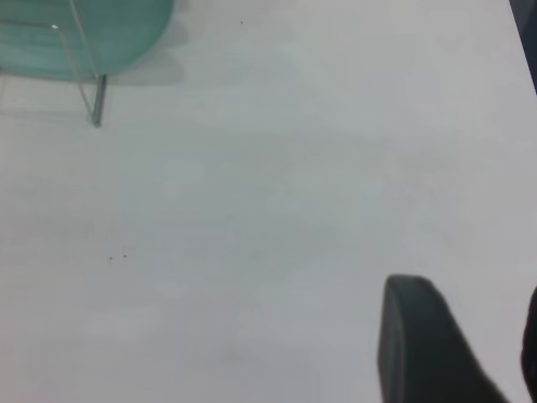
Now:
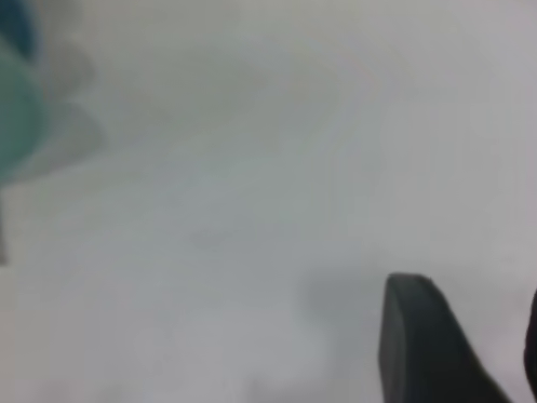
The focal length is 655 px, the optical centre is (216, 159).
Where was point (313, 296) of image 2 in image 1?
[298, 201]
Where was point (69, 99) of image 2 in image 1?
[169, 49]
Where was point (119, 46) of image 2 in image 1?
[210, 29]
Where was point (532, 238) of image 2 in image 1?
[455, 208]
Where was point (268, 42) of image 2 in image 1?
[309, 53]
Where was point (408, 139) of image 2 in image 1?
[387, 132]
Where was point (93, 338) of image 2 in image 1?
[143, 184]
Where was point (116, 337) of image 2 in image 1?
[158, 188]
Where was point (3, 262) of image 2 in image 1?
[97, 125]
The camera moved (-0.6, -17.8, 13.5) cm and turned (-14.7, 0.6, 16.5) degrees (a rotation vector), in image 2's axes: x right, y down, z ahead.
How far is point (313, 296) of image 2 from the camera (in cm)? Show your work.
In image 1: (298, 201)
Lens distortion: small
Corrected for the turn = (298, 201) rotated by (14.7, -0.6, -16.5) degrees = (277, 9)
Parallax in y = 9 − 296 = -287 px
Pixels from centre = 9 − 159 = -150 px
Depth = (focal length × move down − pixels from centre × move ahead) / parallax = (655 × (-17.8) − (-150) × 13.5) / (-287) = (-11659 − (-2025)) / (-287) = -9634 / (-287) = 33.6 cm
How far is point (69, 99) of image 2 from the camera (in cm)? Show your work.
In image 1: (169, 49)
Lens distortion: small
Corrected for the turn = (169, 49) rotated by (14.7, -0.6, -16.5) degrees = (101, -112)
Parallax in y = -112 − 99 = -211 px
Pixels from centre = -112 − 159 = -271 px
Depth = (focal length × move down − pixels from centre × move ahead) / parallax = (655 × (-17.8) − (-271) × 13.5) / (-211) = (-11659 − (-3658.5)) / (-211) = -8000.5 / (-211) = 37.9 cm
